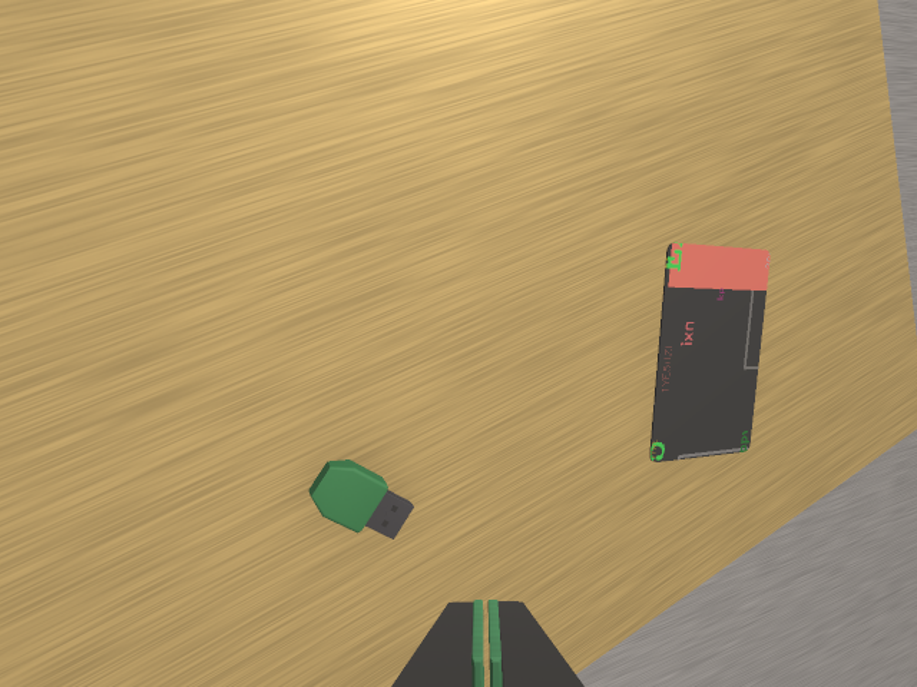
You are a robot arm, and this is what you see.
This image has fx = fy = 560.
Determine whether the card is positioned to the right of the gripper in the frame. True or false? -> True.
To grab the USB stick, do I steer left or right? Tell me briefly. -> Left, as far as I can tell.
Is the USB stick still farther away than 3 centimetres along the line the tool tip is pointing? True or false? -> True.
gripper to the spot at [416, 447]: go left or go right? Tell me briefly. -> Looks like left.
